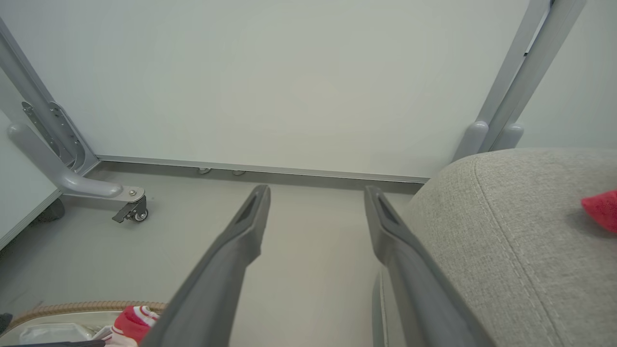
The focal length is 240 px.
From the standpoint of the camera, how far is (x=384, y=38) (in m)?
0.38

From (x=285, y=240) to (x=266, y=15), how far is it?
0.43 metres

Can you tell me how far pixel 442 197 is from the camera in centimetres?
22.7

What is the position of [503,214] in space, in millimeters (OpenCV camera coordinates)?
(146, 31, 173)

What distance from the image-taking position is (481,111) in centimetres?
44.3

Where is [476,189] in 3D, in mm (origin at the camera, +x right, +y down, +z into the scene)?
(146, 15, 203)

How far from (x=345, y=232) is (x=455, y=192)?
346 millimetres

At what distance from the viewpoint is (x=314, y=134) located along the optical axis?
1.697ft

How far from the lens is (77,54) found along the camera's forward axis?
0.45m

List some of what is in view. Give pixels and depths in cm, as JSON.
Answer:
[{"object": "grey seat", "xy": [520, 241], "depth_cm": 15.4}]

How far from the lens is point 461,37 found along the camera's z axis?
14.50 inches

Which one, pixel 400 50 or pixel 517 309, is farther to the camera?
pixel 400 50

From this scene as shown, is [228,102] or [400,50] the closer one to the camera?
[400,50]

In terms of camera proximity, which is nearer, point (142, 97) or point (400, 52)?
point (400, 52)

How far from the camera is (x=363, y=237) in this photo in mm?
529

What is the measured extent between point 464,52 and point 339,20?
0.21 m

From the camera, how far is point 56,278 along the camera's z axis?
0.46 m

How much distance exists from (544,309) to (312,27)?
0.42 metres
